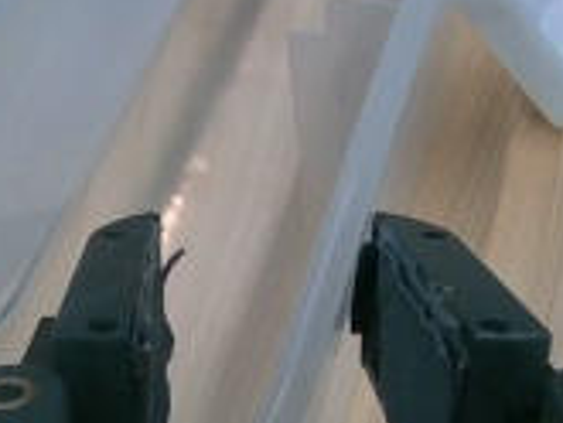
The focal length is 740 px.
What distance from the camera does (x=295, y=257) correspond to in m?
0.21

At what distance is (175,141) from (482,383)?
16.9 cm

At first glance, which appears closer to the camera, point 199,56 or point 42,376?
point 42,376

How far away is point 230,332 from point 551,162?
0.11m

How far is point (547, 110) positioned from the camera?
8.74 inches

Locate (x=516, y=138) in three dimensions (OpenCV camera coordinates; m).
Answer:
(0.069, -0.021, 0.231)

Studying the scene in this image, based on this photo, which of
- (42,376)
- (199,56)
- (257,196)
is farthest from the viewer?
(199,56)

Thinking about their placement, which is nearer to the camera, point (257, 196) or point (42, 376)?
point (42, 376)

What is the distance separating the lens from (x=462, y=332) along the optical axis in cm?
7.7

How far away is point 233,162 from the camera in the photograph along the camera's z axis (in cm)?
22.7

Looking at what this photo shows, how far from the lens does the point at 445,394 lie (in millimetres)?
78

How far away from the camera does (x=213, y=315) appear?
20.3 cm

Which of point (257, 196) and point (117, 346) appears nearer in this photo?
point (117, 346)

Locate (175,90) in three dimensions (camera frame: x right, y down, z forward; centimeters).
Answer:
(-3.4, -3.8, 24.1)

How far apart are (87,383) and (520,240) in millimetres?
161

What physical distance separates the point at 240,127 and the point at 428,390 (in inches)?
6.31

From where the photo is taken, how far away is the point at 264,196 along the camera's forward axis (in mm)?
222

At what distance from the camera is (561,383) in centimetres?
7.4

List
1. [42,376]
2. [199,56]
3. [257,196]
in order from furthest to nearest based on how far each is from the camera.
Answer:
[199,56] > [257,196] > [42,376]

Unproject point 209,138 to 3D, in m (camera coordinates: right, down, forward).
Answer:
(-0.023, -0.022, 0.231)

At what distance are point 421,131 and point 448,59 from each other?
31 millimetres

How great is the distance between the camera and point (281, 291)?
20.5cm

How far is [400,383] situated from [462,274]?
0.01 metres
